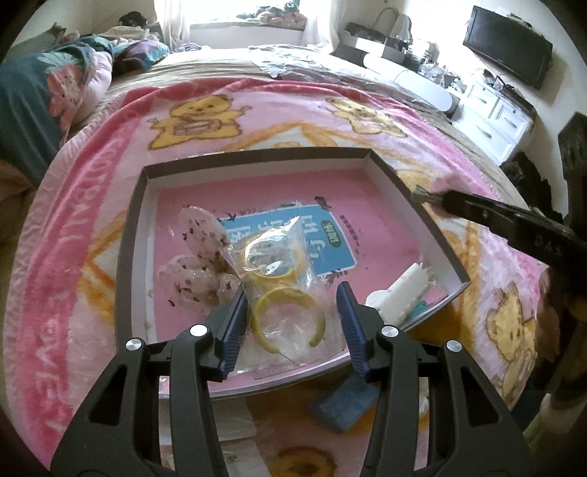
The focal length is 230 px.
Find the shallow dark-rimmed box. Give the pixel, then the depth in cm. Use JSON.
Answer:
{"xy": [128, 235], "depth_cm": 15.8}

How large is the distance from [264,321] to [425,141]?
1.935ft

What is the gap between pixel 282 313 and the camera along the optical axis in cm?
10.0

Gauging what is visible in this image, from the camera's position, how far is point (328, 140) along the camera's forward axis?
36.8cm

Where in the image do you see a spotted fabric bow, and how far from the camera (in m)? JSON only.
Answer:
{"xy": [198, 272], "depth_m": 0.146}

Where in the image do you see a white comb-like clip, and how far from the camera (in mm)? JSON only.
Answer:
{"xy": [400, 297], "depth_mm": 154}

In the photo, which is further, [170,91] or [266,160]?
[170,91]

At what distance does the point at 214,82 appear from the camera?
45.4cm

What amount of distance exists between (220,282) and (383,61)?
7.735 ft

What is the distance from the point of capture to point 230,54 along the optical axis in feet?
2.956

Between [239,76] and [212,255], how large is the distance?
2.332 feet

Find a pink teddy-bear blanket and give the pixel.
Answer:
(73, 206)

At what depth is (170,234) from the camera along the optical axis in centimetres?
20.2

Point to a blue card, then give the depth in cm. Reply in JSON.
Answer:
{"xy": [330, 239], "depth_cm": 22.5}

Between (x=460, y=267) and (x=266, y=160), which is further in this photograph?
(x=266, y=160)

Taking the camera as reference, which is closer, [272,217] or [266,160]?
[272,217]

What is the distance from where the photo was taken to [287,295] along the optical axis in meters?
0.104

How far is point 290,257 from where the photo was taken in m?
0.122

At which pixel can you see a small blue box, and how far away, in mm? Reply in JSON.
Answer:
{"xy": [345, 404], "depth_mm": 114}

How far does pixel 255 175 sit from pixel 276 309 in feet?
0.661

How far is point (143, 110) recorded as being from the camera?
362 mm

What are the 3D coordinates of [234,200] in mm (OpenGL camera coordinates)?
(-64, 36, -241)

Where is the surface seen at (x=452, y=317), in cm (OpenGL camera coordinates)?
(17.5, -9.2, -19.2)
